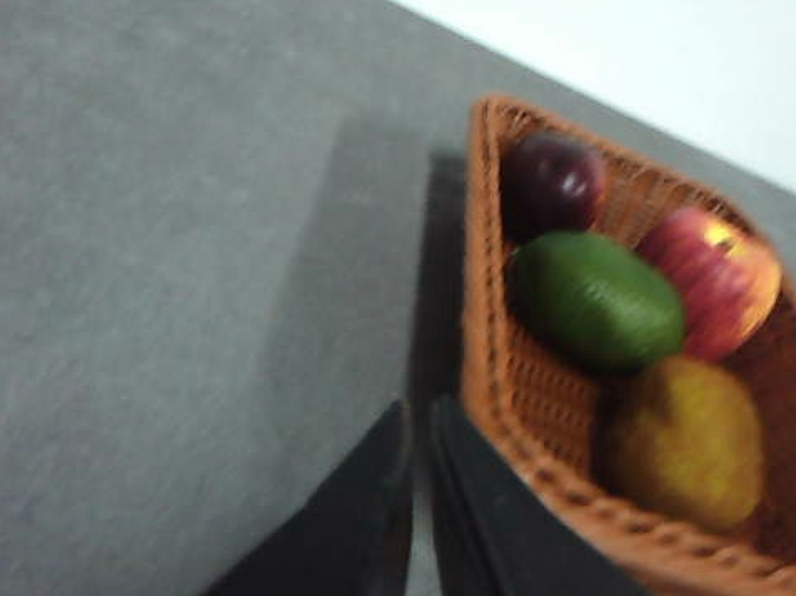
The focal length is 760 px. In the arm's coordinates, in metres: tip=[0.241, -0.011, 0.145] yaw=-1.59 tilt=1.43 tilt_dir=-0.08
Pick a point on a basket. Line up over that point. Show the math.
Basket: at (544, 414)
Spot straight below the gripper: below the picture
Gap right in the picture ~ 0.100 m
Gap up in the picture ~ 0.150 m
Picture right, in the arm's axes = (cos(yaw), sin(yaw)) = (cos(-1.59), sin(-1.59)) = (-0.019, -1.000)
Picture up, in the arm's axes = (-sin(yaw), cos(yaw)) = (1.000, -0.019)
Move = gap right * picture right + gap up * picture up = 0.100 * (-0.019, -1.000) + 0.150 * (1.000, -0.019) = (0.148, -0.103) m
Goal = tip + move = (0.241, -0.011) + (0.148, -0.103) = (0.389, -0.114) m
Distance to move = sqrt(0.148**2 + (-0.103)**2) = 0.180 m
Lined up before the move (within 0.02 m)? 0.180 >= 0.02, so no
